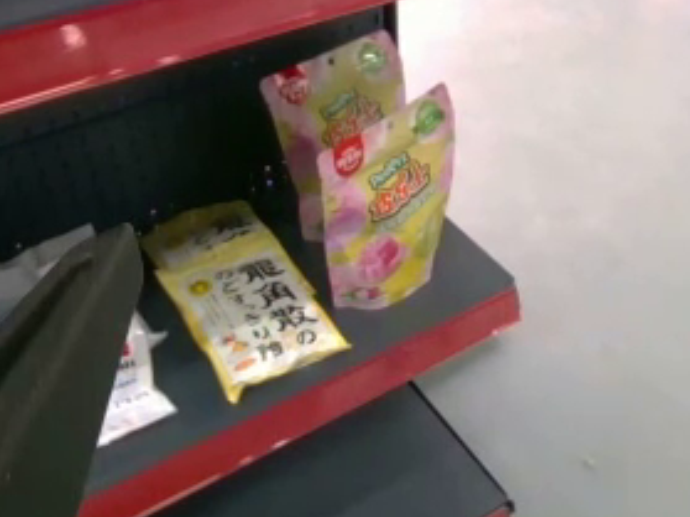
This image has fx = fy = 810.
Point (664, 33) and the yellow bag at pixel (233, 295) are 1.82 meters apart.
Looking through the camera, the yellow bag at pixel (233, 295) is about 0.84 meters away.
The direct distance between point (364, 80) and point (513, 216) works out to 0.94 meters.
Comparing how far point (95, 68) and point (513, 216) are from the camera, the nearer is point (95, 68).
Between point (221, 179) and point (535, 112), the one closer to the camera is point (221, 179).
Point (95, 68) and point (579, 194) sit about 1.45 meters from each other.
